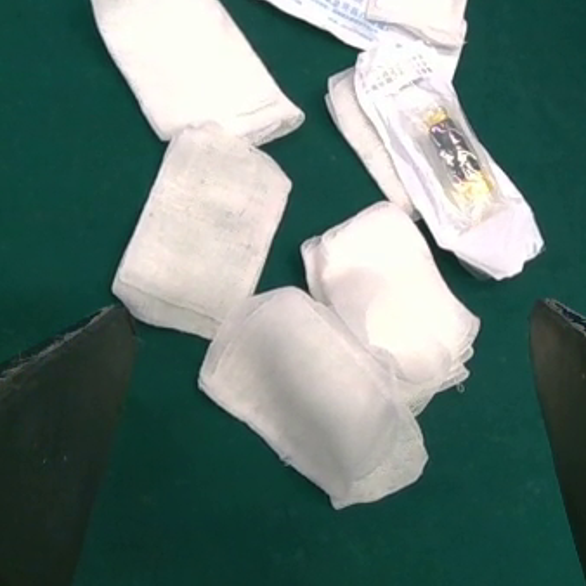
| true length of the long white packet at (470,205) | 11.5 cm. |
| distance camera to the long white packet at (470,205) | 29.0 cm. |
